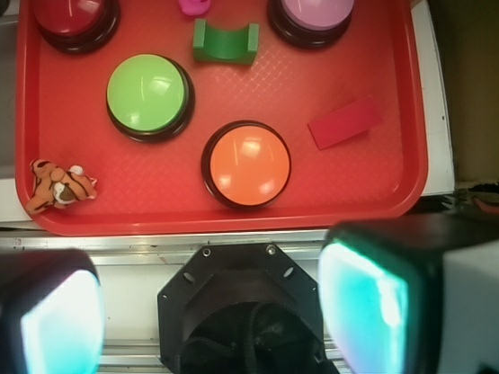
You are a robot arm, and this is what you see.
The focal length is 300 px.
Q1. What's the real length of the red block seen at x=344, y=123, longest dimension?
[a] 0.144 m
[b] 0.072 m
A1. [b]

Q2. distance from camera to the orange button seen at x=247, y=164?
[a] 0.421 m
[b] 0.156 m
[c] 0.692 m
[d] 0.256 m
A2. [d]

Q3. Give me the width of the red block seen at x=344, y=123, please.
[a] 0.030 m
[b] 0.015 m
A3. [a]

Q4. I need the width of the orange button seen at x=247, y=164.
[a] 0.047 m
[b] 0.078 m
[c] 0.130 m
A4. [b]

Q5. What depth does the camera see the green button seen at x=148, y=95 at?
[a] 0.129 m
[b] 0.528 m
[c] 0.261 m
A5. [c]

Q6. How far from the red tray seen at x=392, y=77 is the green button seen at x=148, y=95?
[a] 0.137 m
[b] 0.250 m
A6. [b]

